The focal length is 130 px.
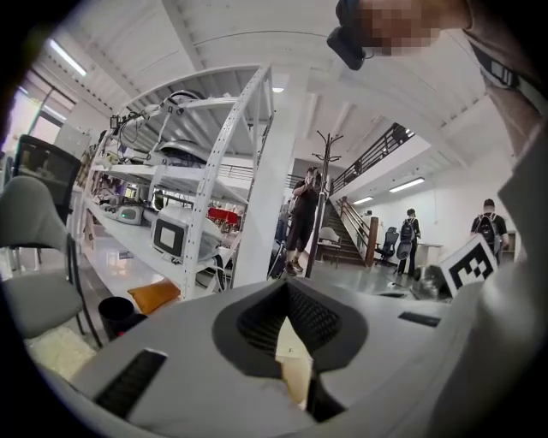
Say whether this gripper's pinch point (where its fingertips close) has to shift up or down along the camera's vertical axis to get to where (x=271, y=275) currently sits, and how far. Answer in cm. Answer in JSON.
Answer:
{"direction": "down", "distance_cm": 41.1}

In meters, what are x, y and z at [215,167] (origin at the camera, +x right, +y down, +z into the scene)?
(-0.235, -0.187, 0.431)

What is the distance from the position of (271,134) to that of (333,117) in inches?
220.77

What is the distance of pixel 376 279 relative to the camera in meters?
1.670

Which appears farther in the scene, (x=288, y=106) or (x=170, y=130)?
(x=288, y=106)

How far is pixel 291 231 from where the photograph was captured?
161.4 centimetres

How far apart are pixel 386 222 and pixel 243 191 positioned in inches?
231.01

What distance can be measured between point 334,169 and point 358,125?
241.1 cm

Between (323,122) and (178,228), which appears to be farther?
(323,122)

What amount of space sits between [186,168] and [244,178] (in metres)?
6.018

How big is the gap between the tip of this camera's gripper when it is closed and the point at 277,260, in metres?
0.970

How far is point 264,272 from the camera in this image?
819 mm

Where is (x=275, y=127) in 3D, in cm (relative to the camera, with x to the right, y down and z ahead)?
(-3.0, -70.8, 89.6)

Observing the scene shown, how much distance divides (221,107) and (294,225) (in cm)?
136.8

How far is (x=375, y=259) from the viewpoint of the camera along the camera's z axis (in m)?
3.293

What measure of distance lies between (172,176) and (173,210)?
175 mm

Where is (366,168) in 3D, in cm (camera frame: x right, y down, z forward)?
(273.3, -152.2, 344.0)

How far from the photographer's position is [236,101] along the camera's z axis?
46.0cm

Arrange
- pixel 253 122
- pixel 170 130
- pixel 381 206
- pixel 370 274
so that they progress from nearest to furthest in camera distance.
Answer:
pixel 170 130 → pixel 253 122 → pixel 370 274 → pixel 381 206

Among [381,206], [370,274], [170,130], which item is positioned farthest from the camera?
[381,206]

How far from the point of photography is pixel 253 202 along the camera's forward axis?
83.9 cm

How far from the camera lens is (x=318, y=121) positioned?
4.953m

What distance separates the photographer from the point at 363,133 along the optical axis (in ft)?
14.615

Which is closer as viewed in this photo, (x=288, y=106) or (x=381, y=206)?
(x=288, y=106)

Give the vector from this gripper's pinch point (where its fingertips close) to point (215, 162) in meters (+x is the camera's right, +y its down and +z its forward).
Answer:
(-0.246, -0.261, 0.322)

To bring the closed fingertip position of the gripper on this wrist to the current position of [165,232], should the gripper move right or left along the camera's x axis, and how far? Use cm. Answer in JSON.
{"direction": "left", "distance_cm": 54.3}

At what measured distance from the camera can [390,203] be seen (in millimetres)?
3222
